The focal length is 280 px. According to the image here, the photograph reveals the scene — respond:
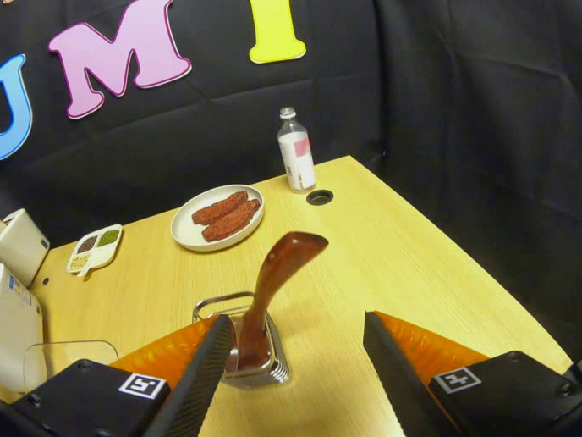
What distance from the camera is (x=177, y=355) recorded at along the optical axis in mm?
95

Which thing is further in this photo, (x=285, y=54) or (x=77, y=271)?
(x=285, y=54)

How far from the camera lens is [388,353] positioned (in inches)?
3.91

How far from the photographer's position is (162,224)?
0.564 meters

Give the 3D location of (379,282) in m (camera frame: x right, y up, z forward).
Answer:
(0.114, -0.095, 0.329)

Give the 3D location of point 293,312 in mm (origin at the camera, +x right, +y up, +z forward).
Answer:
(4, -133, 321)

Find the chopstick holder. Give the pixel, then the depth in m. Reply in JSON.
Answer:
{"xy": [277, 374], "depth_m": 0.207}

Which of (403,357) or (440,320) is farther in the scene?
(440,320)

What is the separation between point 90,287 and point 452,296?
2.028 feet

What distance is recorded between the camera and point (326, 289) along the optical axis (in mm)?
342

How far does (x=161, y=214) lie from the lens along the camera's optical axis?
601mm

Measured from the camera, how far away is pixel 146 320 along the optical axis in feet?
1.128

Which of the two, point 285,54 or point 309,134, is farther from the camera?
point 309,134

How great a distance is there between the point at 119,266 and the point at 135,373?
0.486m

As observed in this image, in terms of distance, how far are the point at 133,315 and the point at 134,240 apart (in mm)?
232

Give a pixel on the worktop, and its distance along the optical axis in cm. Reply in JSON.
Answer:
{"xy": [394, 261], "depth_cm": 35.2}

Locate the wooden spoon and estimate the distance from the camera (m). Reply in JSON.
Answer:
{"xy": [271, 286], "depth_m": 0.177}

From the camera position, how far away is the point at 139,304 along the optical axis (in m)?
0.372

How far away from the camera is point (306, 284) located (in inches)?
14.01

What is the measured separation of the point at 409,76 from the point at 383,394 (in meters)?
0.816
